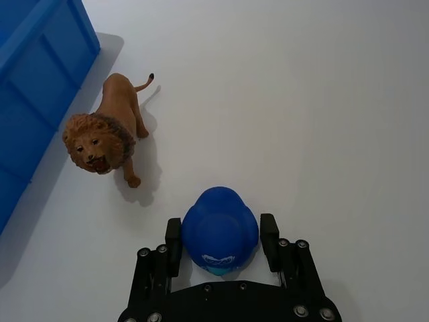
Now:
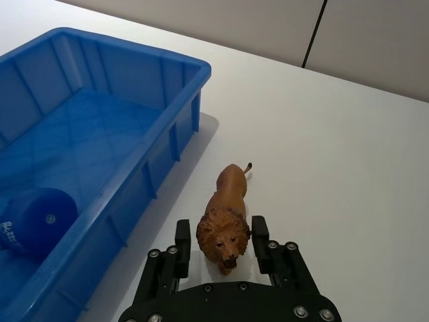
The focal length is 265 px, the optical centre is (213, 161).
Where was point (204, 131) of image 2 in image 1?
[107, 53]
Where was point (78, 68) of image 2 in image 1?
out of view
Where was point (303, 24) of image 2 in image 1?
out of view
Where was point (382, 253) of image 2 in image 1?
[295, 136]
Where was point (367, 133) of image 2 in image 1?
[288, 19]
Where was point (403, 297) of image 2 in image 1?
[313, 171]
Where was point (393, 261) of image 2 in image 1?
[306, 141]
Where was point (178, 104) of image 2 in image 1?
[39, 17]
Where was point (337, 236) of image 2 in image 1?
[250, 129]
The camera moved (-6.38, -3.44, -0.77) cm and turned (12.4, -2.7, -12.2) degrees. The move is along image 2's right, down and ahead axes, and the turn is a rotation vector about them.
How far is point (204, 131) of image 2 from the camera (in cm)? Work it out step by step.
Match in image 1: (107, 53)
Lens distortion: small
Corrected for the turn = (107, 53) rotated by (-12.4, 2.7, 12.2) degrees = (145, 99)
Disparity in x = 145 - 204 = -59 px
Pixels from centre = 145 - 213 = -68 px
Depth = (focal length * move right - pixels from centre * move ahead) / disparity = (265 * (-6.38) - (-68) * (-0.77)) / (-59) = (-1690.7 - 52.36) / (-59) = -1743.06 / (-59) = 29.5 cm
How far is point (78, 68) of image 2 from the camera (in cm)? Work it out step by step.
Match in image 1: out of view, so can't triangulate
Estimated depth ~ 30.0 cm
